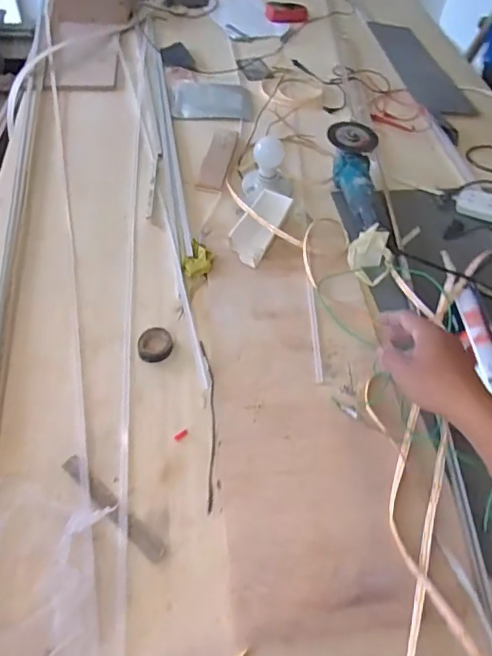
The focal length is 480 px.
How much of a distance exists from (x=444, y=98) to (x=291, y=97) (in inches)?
15.49

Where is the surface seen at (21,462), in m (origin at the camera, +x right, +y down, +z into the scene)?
(-0.273, 0.164, 0.580)

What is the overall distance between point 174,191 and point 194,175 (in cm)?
5.5

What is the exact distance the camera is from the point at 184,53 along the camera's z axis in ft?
3.940

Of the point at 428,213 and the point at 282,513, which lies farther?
the point at 428,213

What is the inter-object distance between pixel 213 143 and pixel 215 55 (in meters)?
0.382

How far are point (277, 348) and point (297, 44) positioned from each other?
0.961 m

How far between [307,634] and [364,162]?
2.522 feet

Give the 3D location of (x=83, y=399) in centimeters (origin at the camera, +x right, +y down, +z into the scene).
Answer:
(-22.0, 9.6, 64.3)

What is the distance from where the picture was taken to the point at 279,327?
737mm

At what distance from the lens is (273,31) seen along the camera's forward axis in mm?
1309

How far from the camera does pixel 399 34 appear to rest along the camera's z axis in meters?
1.369

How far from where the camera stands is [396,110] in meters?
1.122

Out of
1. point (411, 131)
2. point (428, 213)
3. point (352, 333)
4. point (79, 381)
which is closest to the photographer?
point (79, 381)

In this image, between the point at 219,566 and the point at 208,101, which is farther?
the point at 208,101

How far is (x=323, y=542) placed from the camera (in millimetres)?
554

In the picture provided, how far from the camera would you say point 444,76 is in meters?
1.251

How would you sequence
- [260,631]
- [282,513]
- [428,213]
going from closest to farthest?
[260,631]
[282,513]
[428,213]

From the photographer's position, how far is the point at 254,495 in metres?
0.580

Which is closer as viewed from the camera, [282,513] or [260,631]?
[260,631]

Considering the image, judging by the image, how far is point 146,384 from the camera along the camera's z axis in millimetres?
668

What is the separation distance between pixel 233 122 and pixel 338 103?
0.277 m

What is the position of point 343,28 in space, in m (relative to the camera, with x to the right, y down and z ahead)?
(0.270, -0.828, 1.315)
